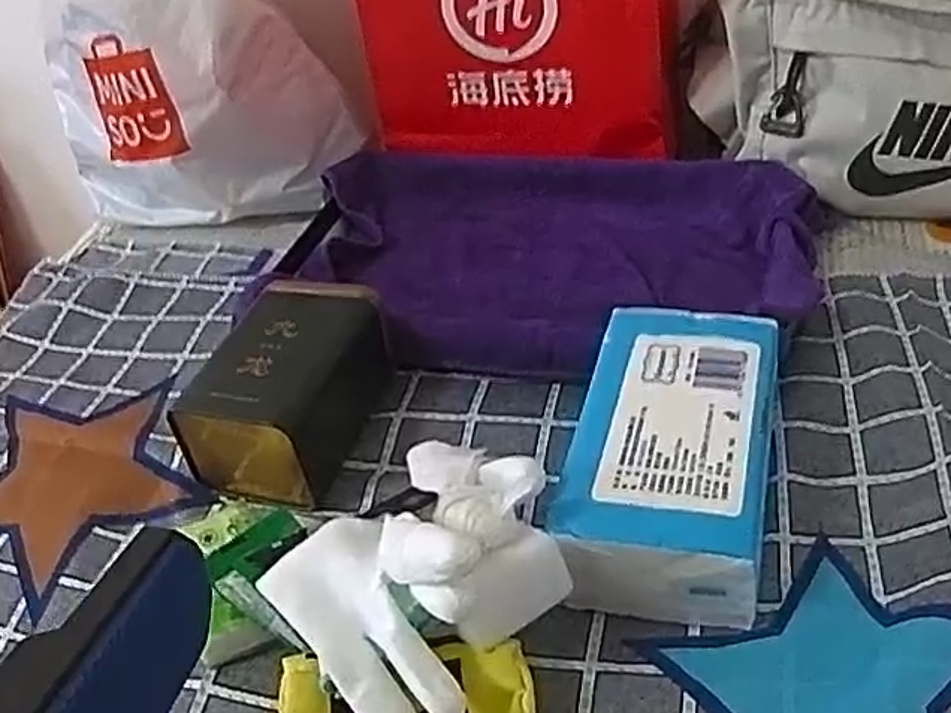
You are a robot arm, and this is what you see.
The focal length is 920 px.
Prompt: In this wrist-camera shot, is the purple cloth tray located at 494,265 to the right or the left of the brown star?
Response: right

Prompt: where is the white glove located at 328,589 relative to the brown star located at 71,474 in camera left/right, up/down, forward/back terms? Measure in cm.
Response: right 20.3 centimeters, down 1.1 centimeters and back 12.0 centimeters

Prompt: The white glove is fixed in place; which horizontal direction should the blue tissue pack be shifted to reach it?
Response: left

